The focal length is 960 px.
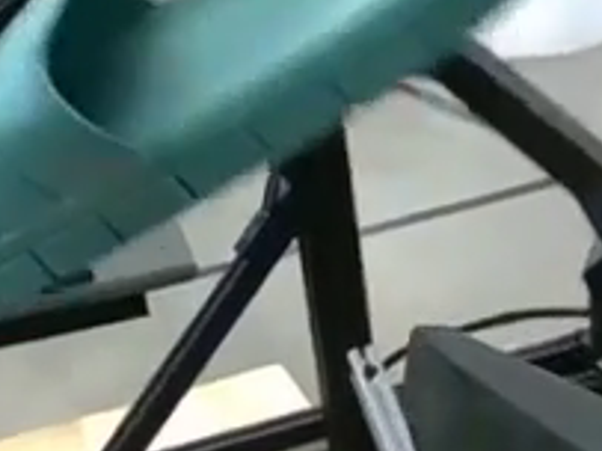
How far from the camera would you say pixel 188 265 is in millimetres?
987

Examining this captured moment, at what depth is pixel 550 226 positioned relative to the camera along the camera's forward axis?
3.352 m

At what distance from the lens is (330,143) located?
2.104 feet

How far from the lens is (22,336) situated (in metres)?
0.967

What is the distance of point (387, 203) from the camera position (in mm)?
3633

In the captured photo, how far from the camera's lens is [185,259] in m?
0.997
